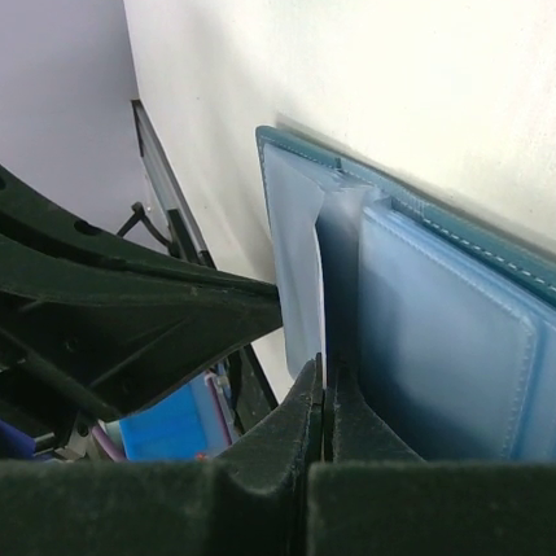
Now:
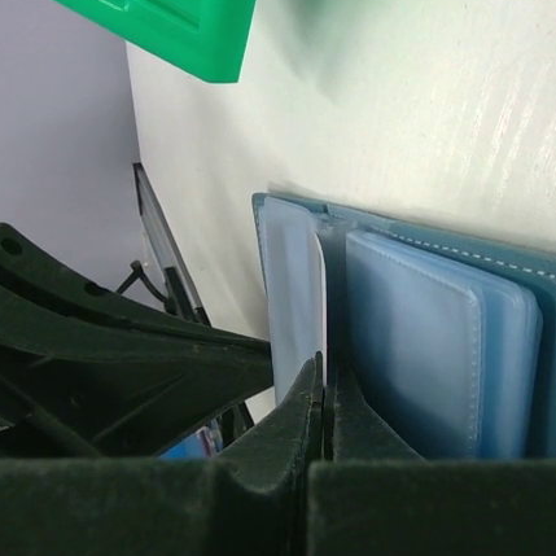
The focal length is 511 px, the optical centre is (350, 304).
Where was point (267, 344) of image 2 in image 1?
[272, 290]
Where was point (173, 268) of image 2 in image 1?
[176, 211]
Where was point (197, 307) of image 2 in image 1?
[202, 251]
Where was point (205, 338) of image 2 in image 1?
[203, 280]
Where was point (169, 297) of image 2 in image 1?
[172, 241]
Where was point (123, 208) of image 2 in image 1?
[123, 148]
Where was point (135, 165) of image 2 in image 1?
[134, 102]
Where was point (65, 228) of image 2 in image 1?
[64, 169]
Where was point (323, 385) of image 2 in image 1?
on the gripper
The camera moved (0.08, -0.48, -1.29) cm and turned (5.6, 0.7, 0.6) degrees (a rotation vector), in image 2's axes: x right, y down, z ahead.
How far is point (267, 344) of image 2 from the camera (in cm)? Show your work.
Match in image 1: (272, 290)
Lens distortion: small
Without the rotation = (272, 290) rotated by (-5.6, -0.7, -0.6) degrees = (266, 341)
Disparity in y = 341 - 344 = -3 px, too small to triangulate
Estimated depth ≈ 21.7 cm
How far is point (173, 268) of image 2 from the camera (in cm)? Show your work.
Match in image 1: (176, 211)
Lens distortion: small
Without the rotation = (176, 211) rotated by (-5.6, -0.7, -0.6) degrees = (171, 263)
Disparity in y = 263 - 268 = -5 px, too small to triangulate
Estimated depth ≈ 49.9 cm
